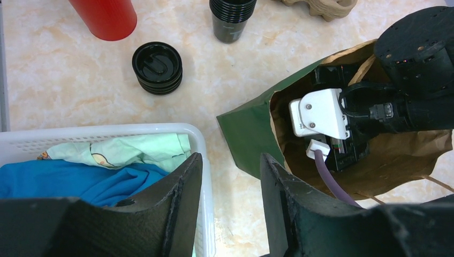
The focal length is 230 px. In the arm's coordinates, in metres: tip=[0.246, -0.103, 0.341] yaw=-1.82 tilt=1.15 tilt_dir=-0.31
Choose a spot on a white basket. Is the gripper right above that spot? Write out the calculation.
White basket: pixel (22, 144)
Going straight down, the gripper lands at: (211, 182)
Error right in the picture ≈ -0.292 m
Error up in the picture ≈ 0.050 m
Picture right, in the arm's axes = (cos(yaw), sin(yaw)) = (cos(-1.82), sin(-1.82)) = (-0.247, -0.969)
Picture up, in the arm's axes = (-sin(yaw), cos(yaw)) = (0.969, -0.247)
Move = error right × picture right + error up × picture up = -0.292 × (-0.247, -0.969) + 0.050 × (0.969, -0.247) = (0.121, 0.271) m
Goal = tip + move = (0.246, -0.103) + (0.121, 0.271) = (0.367, 0.168) m
Distance to move = √(0.121² + 0.271²) = 0.297 m
Lined up (within 0.02 m)? 0.297 ≥ 0.02, so no
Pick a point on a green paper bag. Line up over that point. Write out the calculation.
Green paper bag: pixel (256, 125)
Going straight down, the gripper lands at: (211, 182)
Error right in the picture ≈ 0.040 m
Error up in the picture ≈ 0.053 m
Picture right, in the arm's axes = (cos(yaw), sin(yaw)) = (cos(-1.82), sin(-1.82)) = (-0.247, -0.969)
Picture up, in the arm's axes = (-sin(yaw), cos(yaw)) = (0.969, -0.247)
Move = error right × picture right + error up × picture up = 0.040 × (-0.247, -0.969) + 0.053 × (0.969, -0.247) = (0.041, -0.052) m
Goal = tip + move = (0.246, -0.103) + (0.041, -0.052) = (0.287, -0.155) m
Distance to move = √(0.041² + (-0.052)²) = 0.066 m
Lined up before the move (within 0.02 m)? 0.066 ≥ 0.02, so no
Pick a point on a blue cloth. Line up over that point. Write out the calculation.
Blue cloth: pixel (55, 178)
Going straight down, the gripper lands at: (211, 182)
Error right in the picture ≈ -0.244 m
Error up in the picture ≈ 0.001 m
Picture right, in the arm's axes = (cos(yaw), sin(yaw)) = (cos(-1.82), sin(-1.82)) = (-0.247, -0.969)
Picture up, in the arm's axes = (-sin(yaw), cos(yaw)) = (0.969, -0.247)
Move = error right × picture right + error up × picture up = -0.244 × (-0.247, -0.969) + 0.001 × (0.969, -0.247) = (0.061, 0.236) m
Goal = tip + move = (0.246, -0.103) + (0.061, 0.236) = (0.307, 0.133) m
Distance to move = √(0.061² + 0.236²) = 0.244 m
Lined up before the move (within 0.02 m)? 0.244 ≥ 0.02, so no
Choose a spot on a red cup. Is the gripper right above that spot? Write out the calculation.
Red cup: pixel (107, 15)
Going straight down, the gripper lands at: (211, 182)
Error right in the picture ≈ -0.207 m
Error up in the picture ≈ 0.303 m
Picture right, in the arm's axes = (cos(yaw), sin(yaw)) = (cos(-1.82), sin(-1.82)) = (-0.247, -0.969)
Picture up, in the arm's axes = (-sin(yaw), cos(yaw)) = (0.969, -0.247)
Move = error right × picture right + error up × picture up = -0.207 × (-0.247, -0.969) + 0.303 × (0.969, -0.247) = (0.345, 0.126) m
Goal = tip + move = (0.246, -0.103) + (0.345, 0.126) = (0.591, 0.023) m
Distance to move = √(0.345² + 0.126²) = 0.367 m
Lined up (within 0.02 m)? 0.367 ≥ 0.02, so no
